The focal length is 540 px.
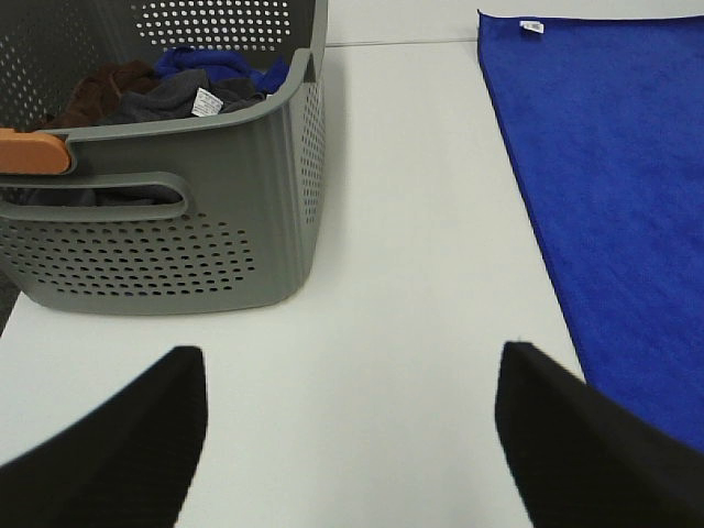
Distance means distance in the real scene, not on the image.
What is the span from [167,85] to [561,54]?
1.530ft

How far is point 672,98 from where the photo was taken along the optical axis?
60.8 centimetres

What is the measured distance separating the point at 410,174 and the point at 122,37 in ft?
1.170

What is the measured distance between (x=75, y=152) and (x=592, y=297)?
37.7 cm

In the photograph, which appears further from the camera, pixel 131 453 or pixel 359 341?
pixel 359 341

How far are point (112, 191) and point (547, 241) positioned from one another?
1.135 ft

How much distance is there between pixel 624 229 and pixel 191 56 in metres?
0.474

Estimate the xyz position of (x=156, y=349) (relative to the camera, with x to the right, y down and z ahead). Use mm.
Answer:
(-145, 82, 410)

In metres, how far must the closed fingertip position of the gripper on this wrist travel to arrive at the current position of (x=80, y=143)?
0.226

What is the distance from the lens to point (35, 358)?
0.407 meters

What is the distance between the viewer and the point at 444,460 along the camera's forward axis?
0.352 meters

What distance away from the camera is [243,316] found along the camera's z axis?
428 mm

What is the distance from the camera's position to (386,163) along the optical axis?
54.6cm

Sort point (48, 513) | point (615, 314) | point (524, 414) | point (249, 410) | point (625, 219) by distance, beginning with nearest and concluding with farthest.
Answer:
point (48, 513) < point (524, 414) < point (249, 410) < point (615, 314) < point (625, 219)

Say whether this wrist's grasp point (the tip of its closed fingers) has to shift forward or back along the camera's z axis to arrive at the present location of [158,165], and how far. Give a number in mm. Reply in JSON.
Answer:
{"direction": "forward", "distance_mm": 179}

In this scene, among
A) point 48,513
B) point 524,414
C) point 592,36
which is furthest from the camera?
point 592,36

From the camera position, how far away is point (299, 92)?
1.100ft

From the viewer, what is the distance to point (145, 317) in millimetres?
429

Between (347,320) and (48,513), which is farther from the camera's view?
(347,320)

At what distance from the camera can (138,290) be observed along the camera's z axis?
1.299 feet

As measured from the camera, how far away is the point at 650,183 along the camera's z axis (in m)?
0.519

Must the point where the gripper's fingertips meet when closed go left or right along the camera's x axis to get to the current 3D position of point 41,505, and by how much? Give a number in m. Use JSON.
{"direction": "left", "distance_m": 0.035}

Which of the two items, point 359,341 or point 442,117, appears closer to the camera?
point 359,341

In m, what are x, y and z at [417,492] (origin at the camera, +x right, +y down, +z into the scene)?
(0.042, 0.157, 0.340)

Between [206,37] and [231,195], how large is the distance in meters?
0.365

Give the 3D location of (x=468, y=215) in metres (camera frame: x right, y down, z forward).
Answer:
(0.108, -0.023, 0.497)

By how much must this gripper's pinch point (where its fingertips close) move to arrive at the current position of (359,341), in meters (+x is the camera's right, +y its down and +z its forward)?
(0.007, 0.045, 0.290)
